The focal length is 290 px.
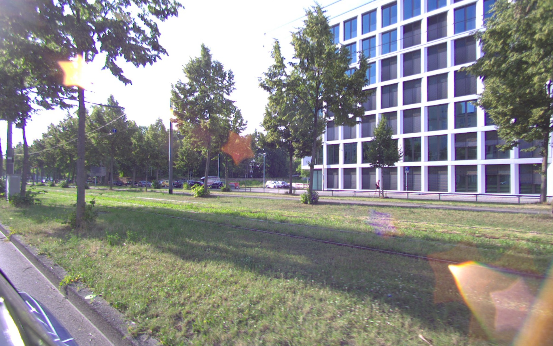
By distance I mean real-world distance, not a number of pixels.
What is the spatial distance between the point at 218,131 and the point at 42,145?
170 feet

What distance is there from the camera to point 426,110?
3358 cm

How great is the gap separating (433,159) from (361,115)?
2160cm

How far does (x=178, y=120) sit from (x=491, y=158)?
3097 cm

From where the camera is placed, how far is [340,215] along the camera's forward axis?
11.6 meters

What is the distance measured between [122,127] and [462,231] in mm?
36858

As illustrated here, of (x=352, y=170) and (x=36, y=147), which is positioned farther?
(x=36, y=147)

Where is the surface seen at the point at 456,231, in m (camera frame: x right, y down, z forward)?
(5.01, 1.56, 7.78)

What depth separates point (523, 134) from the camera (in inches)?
681

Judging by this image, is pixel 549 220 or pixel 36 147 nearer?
pixel 549 220

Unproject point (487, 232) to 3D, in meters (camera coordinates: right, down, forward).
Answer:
(5.57, 1.53, 7.44)

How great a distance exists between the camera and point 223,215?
11.7 metres

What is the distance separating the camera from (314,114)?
15.4m

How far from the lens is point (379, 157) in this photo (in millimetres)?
24609

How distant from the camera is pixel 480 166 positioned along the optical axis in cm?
2994

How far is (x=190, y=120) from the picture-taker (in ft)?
71.8

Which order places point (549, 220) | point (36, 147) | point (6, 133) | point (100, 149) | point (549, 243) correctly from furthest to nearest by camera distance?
point (36, 147) → point (100, 149) → point (6, 133) → point (549, 220) → point (549, 243)

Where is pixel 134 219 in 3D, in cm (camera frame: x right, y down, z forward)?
(-464, 155, 968)

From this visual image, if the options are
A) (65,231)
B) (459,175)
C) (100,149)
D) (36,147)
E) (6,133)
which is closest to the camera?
(65,231)

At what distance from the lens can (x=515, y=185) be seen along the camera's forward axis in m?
28.1

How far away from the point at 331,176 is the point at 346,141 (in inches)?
214

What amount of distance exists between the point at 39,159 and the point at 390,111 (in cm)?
6323

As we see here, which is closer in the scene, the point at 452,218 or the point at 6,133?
the point at 452,218
